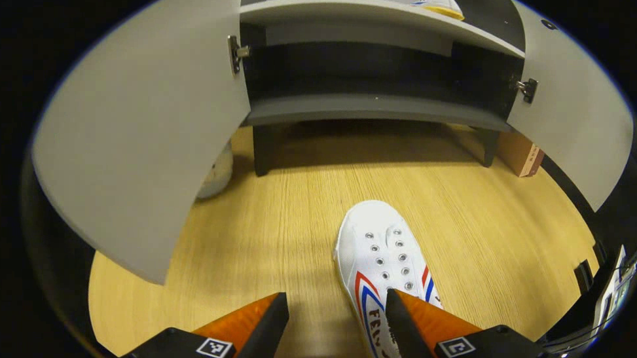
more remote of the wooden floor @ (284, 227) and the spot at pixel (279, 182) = spot at pixel (279, 182)
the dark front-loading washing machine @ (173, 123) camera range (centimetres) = no dark front-loading washing machine in view
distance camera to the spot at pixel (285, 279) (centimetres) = 20.6
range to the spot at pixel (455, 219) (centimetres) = 24.9
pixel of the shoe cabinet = (376, 106)
